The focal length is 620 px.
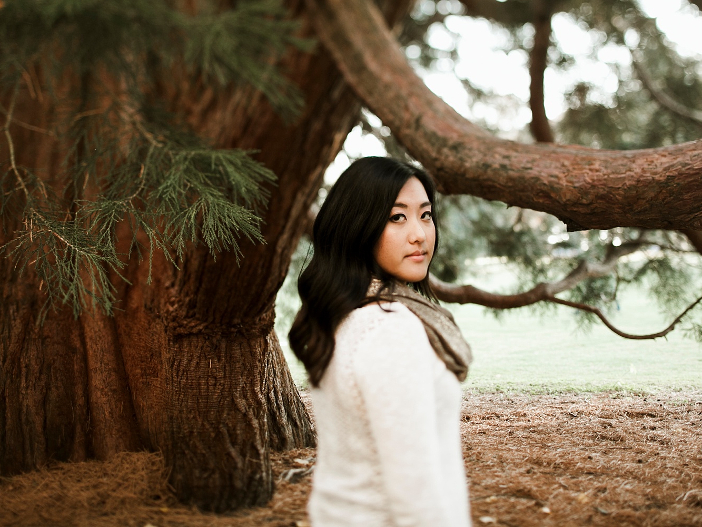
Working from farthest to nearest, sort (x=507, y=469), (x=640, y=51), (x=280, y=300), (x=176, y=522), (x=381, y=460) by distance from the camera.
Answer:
(x=280, y=300) → (x=640, y=51) → (x=507, y=469) → (x=176, y=522) → (x=381, y=460)

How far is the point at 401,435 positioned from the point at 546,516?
1169 mm

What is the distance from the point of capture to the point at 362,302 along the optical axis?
121 centimetres

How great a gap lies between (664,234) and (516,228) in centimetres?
96

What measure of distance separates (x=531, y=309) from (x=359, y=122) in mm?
1730

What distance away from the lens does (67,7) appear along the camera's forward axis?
42.9 inches

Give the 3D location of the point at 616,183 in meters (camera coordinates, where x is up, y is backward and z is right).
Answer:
(0.23, -1.73, 0.75)

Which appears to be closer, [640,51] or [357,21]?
[357,21]

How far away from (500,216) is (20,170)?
10.7 feet

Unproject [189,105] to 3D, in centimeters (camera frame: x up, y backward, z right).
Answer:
(57, -225, -58)

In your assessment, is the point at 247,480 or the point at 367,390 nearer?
the point at 367,390

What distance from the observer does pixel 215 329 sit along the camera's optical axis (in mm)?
2248

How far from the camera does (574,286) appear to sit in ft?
13.1

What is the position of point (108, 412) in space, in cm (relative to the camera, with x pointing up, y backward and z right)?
(-57, -239, -93)

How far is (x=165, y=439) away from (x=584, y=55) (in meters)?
3.63

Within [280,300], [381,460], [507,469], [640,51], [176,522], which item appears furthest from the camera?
[280,300]

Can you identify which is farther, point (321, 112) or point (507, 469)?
point (507, 469)

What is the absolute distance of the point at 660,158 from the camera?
5.55ft

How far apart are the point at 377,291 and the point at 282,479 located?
4.42ft

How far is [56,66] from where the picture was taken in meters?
1.37

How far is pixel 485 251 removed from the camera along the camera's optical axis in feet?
14.4

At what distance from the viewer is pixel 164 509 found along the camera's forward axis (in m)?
2.03

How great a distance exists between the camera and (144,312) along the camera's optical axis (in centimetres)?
237
